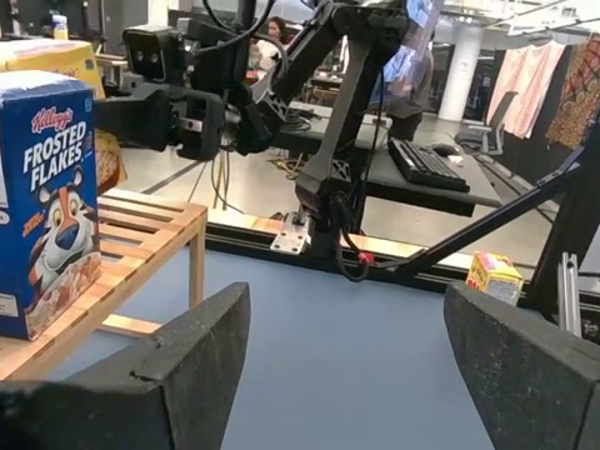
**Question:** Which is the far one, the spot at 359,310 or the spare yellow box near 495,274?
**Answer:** the spot at 359,310

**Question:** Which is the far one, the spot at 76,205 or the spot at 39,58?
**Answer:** the spot at 39,58

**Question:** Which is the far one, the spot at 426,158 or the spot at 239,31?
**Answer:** the spot at 426,158

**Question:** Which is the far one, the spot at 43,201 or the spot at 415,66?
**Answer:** the spot at 415,66

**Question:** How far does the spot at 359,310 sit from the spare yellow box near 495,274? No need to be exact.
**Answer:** ~19 centimeters

